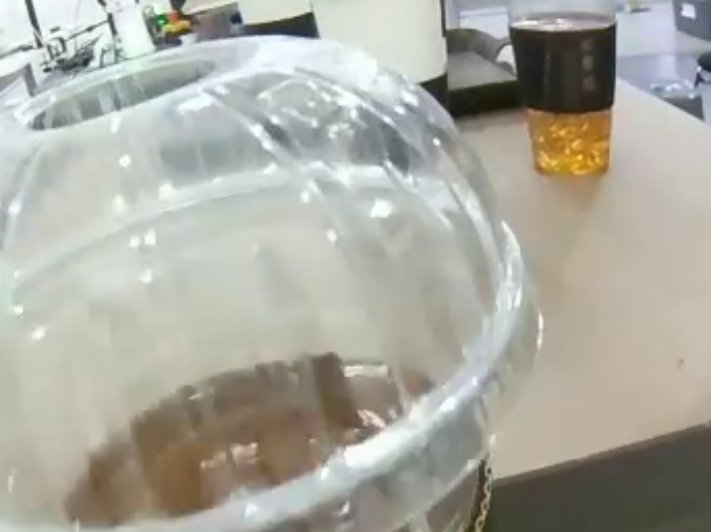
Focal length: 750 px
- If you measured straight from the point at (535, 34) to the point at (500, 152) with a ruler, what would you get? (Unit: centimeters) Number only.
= 12.9
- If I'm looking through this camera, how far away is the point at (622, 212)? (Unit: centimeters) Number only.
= 45.9
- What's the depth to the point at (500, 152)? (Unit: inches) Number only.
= 22.8
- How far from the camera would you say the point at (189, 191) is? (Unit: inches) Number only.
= 3.1
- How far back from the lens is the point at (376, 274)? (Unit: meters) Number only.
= 0.079
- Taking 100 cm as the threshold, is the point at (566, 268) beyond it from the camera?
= No
